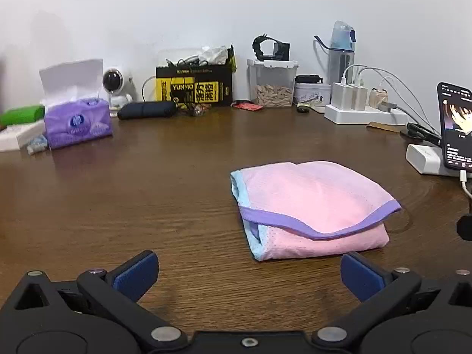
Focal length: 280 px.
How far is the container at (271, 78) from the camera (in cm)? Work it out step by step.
Real size ~ 11.7 cm
Edges: (249, 83), (294, 84)
Apparent size = sqrt((294 - 249)**2 + (84 - 83)**2) = 45 px
Depth = focal length * real size / apparent size = 280 * 11.7 / 45 = 72.8 cm
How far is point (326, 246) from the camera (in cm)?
21.9
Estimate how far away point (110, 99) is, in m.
0.664
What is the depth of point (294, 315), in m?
0.177
